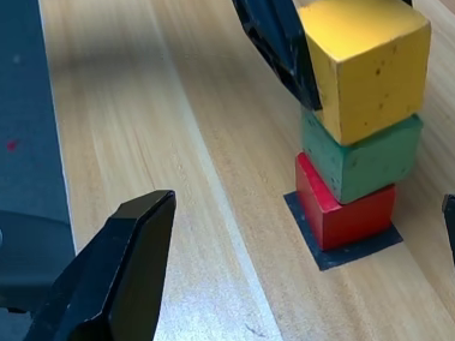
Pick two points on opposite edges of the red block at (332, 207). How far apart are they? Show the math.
True size: about 5.2 cm
Edges: (296, 195), (388, 228)
Size in pixels = sqrt((388 - 296)^2 + (228 - 195)^2) = 98 px
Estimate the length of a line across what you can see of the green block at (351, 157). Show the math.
True size: about 5.1 cm
Edges: (308, 155), (415, 160)
Size in pixels = sqrt((415 - 308)^2 + (160 - 155)^2) = 107 px
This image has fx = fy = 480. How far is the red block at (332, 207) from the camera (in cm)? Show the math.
Depth = focal length * true size / size in pixels = 480 * 5.2 / 98 = 25.5 cm
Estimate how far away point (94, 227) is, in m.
0.27
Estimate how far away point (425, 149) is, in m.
0.29
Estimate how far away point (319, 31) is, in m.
0.18
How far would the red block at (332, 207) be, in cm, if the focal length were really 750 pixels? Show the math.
Depth = focal length * true size / size in pixels = 750 * 5.2 / 98 = 39.8 cm
